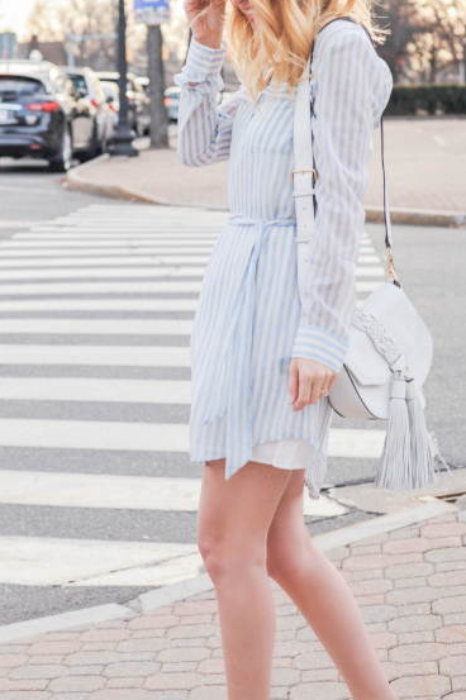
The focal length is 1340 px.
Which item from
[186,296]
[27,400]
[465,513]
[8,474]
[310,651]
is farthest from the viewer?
[186,296]

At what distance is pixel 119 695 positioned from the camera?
3513 mm

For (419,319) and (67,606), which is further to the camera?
(67,606)

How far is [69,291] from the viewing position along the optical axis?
10.2 metres

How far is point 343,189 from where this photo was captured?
258 centimetres

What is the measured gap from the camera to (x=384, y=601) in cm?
399

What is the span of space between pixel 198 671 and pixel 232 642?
882mm

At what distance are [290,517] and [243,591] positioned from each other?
190mm

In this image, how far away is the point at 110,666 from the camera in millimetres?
3707

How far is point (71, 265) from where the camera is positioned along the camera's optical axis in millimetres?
11617

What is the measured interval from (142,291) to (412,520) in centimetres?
558

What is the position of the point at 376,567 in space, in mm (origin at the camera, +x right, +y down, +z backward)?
(457, 691, -4281)

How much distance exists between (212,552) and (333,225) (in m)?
0.72

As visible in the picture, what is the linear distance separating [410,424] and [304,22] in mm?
862

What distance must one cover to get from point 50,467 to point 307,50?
135 inches

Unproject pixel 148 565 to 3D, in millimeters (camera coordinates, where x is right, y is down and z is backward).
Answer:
(-285, 729, -4601)

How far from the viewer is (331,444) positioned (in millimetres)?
5870

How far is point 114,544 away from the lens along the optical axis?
15.8ft

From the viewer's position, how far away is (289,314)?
8.73ft

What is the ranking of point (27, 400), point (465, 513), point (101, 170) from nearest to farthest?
point (465, 513)
point (27, 400)
point (101, 170)

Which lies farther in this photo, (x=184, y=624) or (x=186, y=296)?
(x=186, y=296)

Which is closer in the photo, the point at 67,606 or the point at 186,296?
the point at 67,606

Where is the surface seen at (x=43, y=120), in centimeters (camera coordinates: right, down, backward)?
(-300, -363, -2120)
